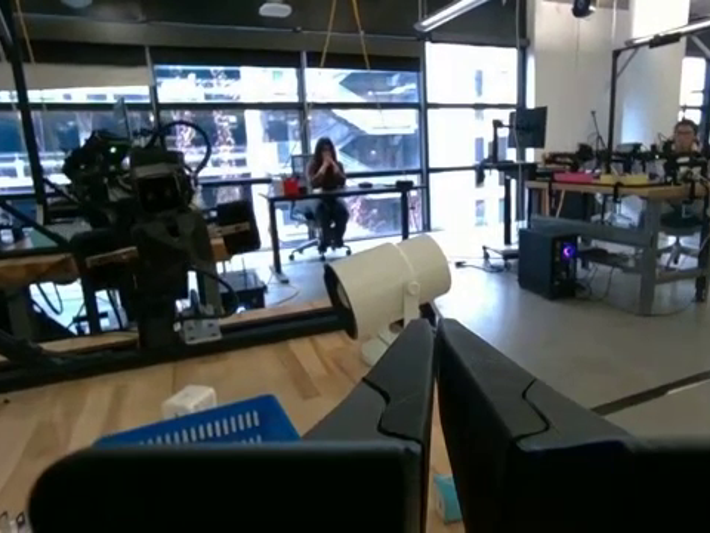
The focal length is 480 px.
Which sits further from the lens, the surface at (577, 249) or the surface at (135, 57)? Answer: surface at (135, 57)
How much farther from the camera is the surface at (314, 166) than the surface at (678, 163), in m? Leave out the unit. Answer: 1.29
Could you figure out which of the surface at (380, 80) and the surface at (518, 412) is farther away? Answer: surface at (380, 80)
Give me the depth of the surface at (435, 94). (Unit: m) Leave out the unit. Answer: 4.58
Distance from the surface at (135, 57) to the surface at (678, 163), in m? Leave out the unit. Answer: 3.92
